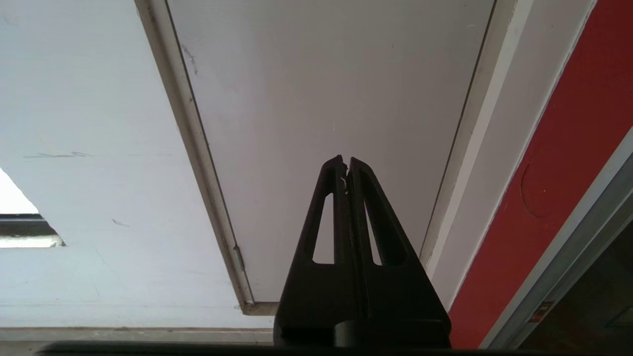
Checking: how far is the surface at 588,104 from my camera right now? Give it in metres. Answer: 0.460
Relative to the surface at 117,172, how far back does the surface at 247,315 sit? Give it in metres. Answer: 0.383
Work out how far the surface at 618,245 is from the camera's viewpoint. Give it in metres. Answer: 0.508
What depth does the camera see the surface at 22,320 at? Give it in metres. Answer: 1.123
